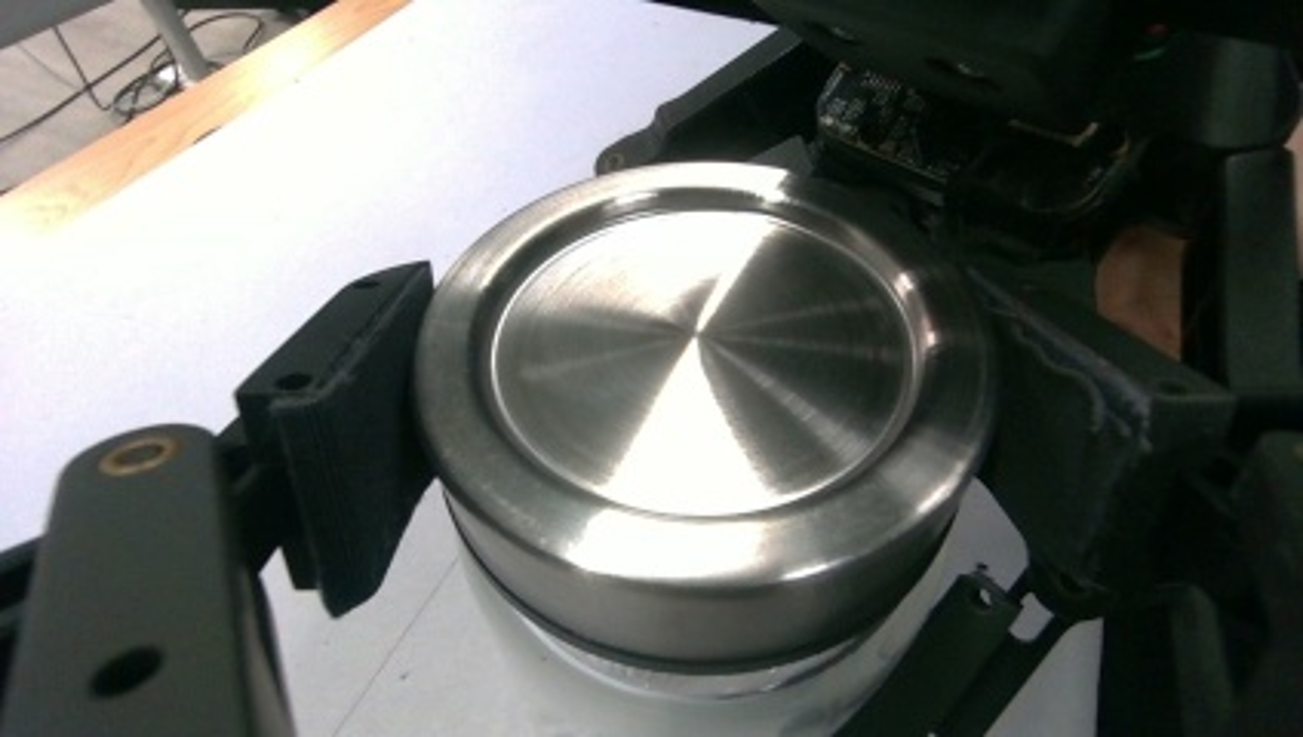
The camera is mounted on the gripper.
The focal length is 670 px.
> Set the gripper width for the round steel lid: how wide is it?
6.8 cm
